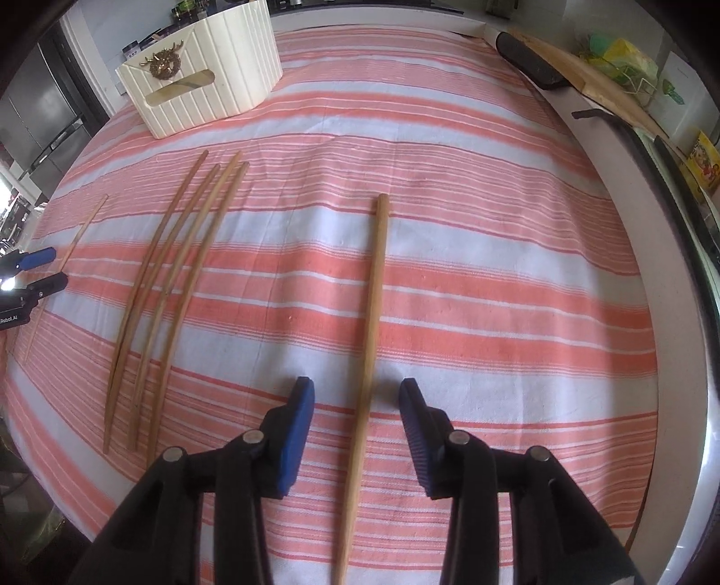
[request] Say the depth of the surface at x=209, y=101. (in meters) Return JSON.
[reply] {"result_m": 0.191}
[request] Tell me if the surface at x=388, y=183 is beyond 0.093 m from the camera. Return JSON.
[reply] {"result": true}
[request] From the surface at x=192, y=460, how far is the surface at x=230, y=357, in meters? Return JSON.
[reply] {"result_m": 0.072}
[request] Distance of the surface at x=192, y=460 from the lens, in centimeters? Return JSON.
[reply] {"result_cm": 6.7}
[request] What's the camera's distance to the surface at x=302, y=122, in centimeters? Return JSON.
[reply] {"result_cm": 19.5}
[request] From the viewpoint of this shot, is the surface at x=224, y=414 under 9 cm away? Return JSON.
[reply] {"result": false}
